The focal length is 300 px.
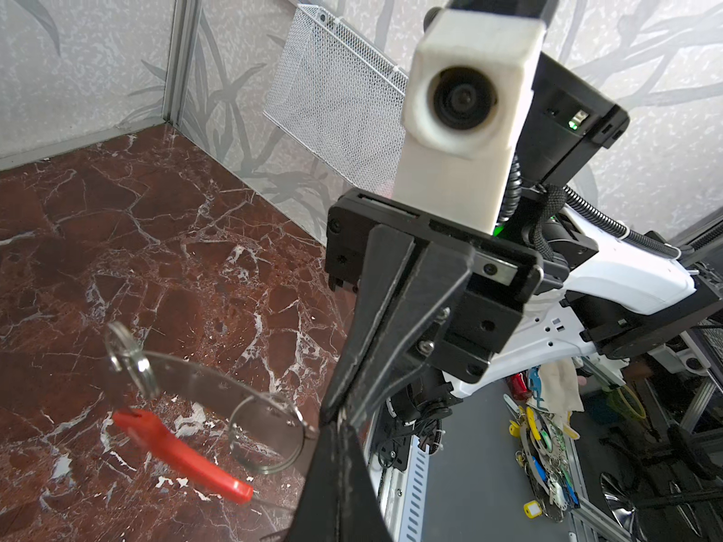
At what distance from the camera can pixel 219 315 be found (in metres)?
0.497

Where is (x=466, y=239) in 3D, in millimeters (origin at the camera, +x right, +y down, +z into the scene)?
(47, -13, 144)

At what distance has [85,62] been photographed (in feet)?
1.620

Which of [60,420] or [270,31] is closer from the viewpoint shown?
[60,420]

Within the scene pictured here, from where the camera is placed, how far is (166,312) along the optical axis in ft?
1.477

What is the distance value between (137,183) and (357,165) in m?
0.429

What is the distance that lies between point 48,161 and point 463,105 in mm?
686

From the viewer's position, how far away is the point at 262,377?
0.483m

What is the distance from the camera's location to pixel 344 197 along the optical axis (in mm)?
155

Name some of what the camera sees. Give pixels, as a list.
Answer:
- small split ring [268,436]
- keyring [207,384]

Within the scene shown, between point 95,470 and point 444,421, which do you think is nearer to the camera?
point 95,470

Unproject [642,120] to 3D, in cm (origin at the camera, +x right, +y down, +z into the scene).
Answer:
(45.7, -23.1, 53.4)

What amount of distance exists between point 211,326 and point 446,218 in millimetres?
453

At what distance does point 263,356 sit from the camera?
1.648ft

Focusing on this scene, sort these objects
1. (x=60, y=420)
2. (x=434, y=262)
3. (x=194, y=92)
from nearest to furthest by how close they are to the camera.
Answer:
(x=434, y=262) < (x=60, y=420) < (x=194, y=92)

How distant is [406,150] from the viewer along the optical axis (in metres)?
0.129

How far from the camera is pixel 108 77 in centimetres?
54.6

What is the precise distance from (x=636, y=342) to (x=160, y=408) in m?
0.582
